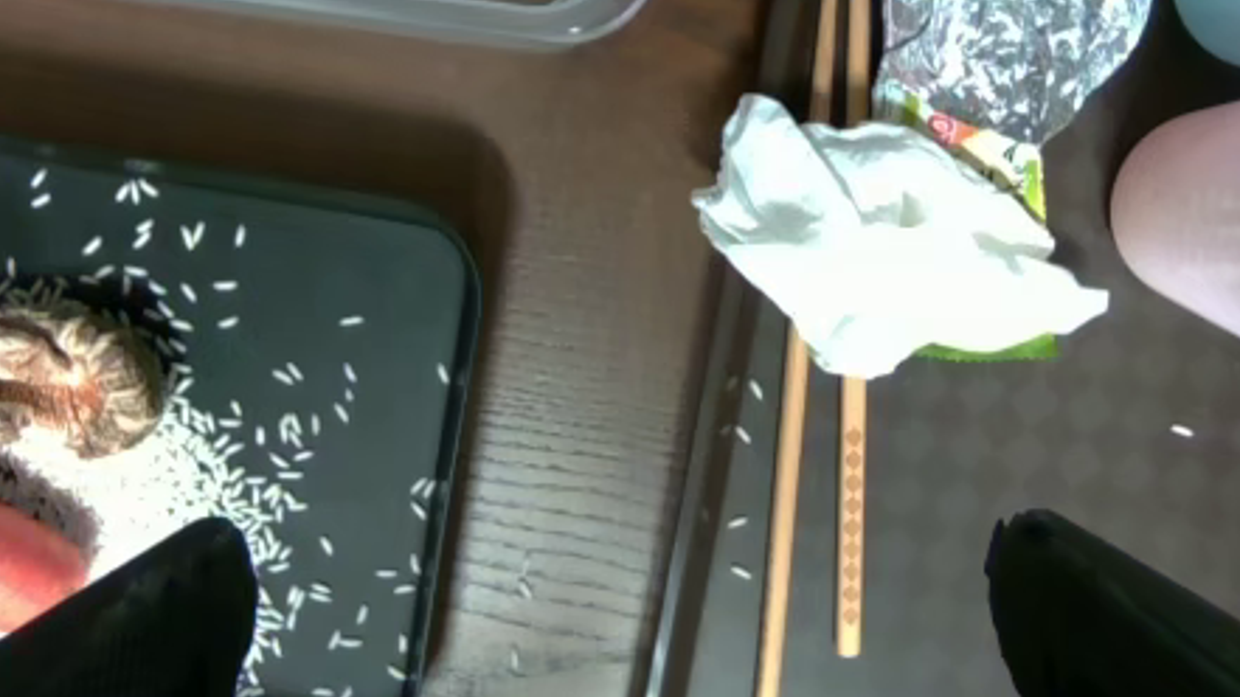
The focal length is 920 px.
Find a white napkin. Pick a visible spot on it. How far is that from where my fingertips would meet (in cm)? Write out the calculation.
Where the fingertips would meet: pixel (616, 563), depth ≈ 9.5 cm
White napkin: pixel (895, 254), depth ≈ 24.5 cm
Ahead = object depth - fingertip depth = 24.5 - 9.5 = 15.0 cm
Right of the fingertips ≈ 7.3 cm
Down from the fingertips ≈ -3.0 cm
Straight-line distance = √(ahead² + right² + down²) = √(15.0² + 7.3² + (-3.0)²) = 16.9 cm
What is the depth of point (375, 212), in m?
0.276
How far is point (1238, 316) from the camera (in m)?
0.216
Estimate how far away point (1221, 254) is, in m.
0.212
